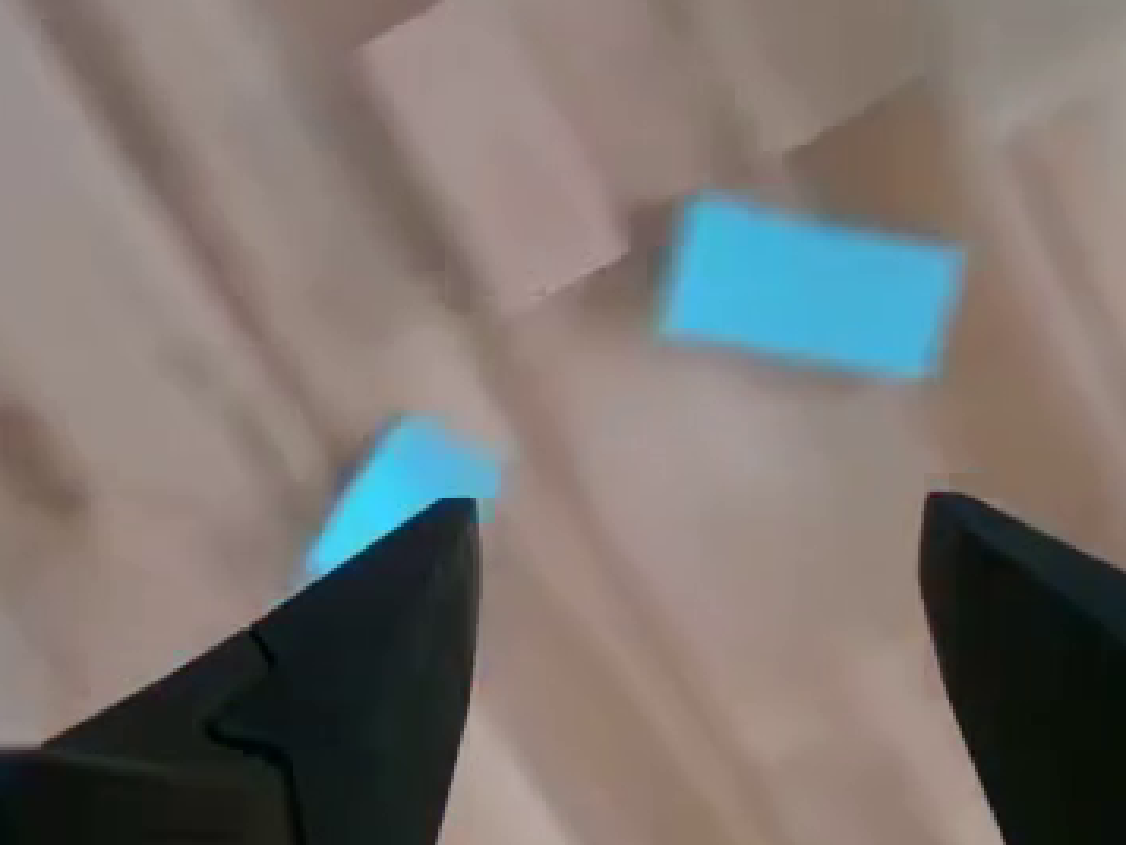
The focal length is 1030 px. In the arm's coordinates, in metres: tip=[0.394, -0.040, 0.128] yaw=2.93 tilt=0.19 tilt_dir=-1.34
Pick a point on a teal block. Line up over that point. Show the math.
Teal block: pixel (802, 291)
Where the gripper would land: (709, 341)
Error right in the picture ≈ 0.020 m
Error up in the picture ≈ 0.011 m
Picture right, in the arm's axes = (cos(yaw), sin(yaw)) = (cos(2.93), sin(2.93)) = (-0.978, 0.210)
Picture up, in the arm's axes = (-sin(yaw), cos(yaw)) = (-0.210, -0.978)
Move = error right × picture right + error up × picture up = 0.020 × (-0.978, 0.210) + 0.011 × (-0.210, -0.978) = (-0.022, -0.007) m
New position = tip + move = (0.394, -0.040) + (-0.022, -0.007) = (0.372, -0.047) m
Length of the move = √((-0.022)² + (-0.007)²) = 0.023 m
Lined up before the move (within 0.02 m)? 0.023 ≥ 0.02, so no
